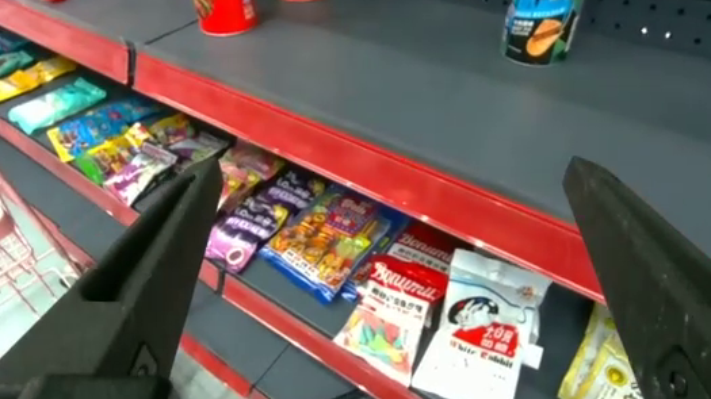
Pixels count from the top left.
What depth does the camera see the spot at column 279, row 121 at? 37.8 cm
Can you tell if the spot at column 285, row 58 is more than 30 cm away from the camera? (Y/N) Y
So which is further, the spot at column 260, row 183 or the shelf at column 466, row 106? The spot at column 260, row 183
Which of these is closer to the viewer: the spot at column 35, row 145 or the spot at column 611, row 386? The spot at column 611, row 386
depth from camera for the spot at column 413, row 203 33.1 cm
